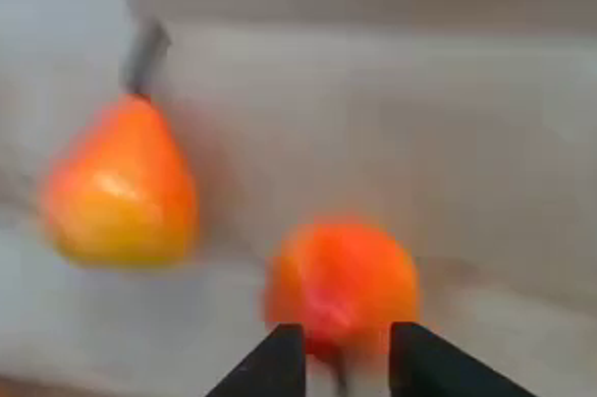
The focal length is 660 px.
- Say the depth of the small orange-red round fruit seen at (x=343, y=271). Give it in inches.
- Its depth is about 5.0 in.
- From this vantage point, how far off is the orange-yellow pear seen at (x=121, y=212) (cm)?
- Depth: 12.0 cm.
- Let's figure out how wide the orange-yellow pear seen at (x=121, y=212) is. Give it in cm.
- I'd put it at 2.9 cm.
